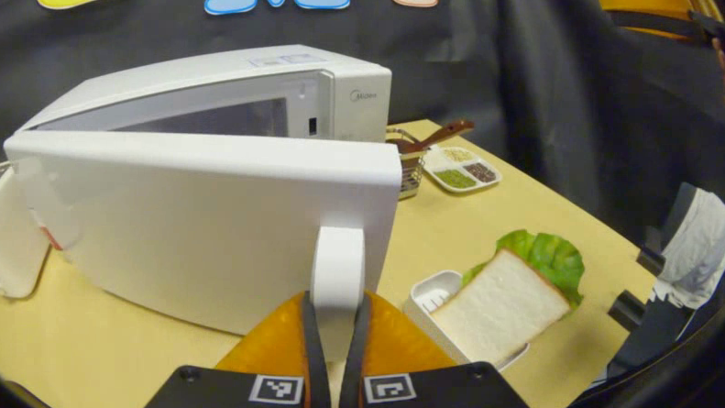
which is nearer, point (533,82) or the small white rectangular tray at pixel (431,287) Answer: the small white rectangular tray at pixel (431,287)
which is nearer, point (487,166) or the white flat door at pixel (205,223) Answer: the white flat door at pixel (205,223)
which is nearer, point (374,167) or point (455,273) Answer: point (374,167)
